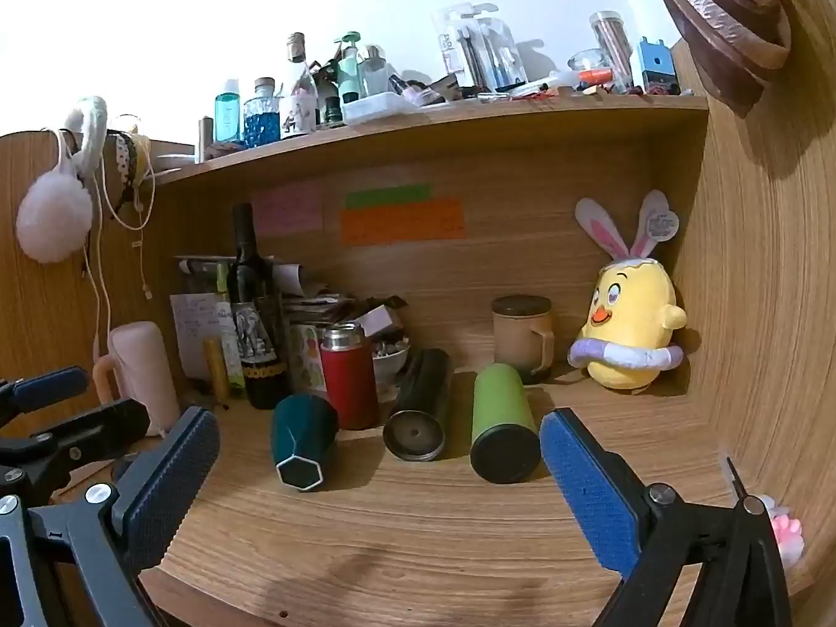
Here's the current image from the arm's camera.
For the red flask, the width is 2.3 in.
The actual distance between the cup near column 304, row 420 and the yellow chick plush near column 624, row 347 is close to 14.6 in.
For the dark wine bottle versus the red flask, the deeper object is the dark wine bottle.
